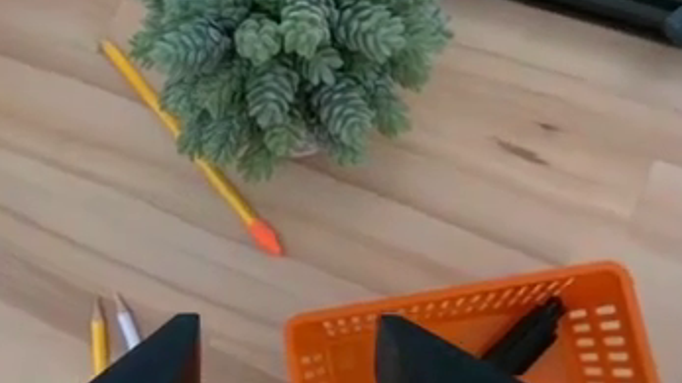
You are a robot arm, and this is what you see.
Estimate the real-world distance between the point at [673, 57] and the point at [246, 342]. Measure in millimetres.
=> 277 mm
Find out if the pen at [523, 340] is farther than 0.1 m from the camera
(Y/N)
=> Y
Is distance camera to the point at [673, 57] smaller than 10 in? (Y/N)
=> N
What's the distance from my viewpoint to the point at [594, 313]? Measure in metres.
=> 0.323 m
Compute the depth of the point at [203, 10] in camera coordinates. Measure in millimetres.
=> 256 mm
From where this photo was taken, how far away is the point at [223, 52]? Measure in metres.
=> 0.262 m
